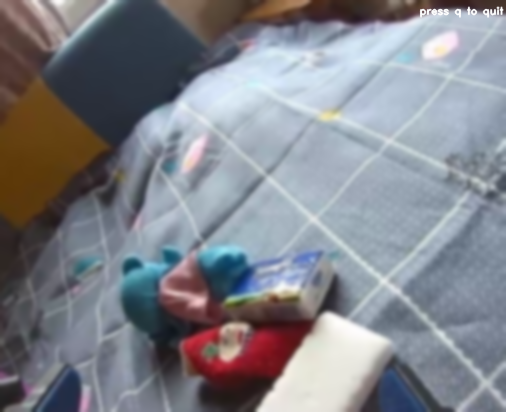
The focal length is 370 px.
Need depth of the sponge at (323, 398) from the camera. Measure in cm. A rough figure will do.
Approximately 19 cm

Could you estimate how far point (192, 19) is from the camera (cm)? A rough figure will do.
Approximately 117 cm

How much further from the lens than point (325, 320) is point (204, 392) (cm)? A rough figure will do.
Approximately 5 cm

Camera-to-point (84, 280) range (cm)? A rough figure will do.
Approximately 63 cm

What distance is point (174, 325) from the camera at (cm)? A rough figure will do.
Approximately 34 cm

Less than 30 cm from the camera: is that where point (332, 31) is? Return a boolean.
False

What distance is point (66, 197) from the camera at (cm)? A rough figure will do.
Approximately 92 cm

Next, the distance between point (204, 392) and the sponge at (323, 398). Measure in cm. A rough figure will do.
Approximately 13 cm

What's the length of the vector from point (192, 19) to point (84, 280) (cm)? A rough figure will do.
Approximately 96 cm

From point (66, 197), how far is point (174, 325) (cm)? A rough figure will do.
Approximately 73 cm

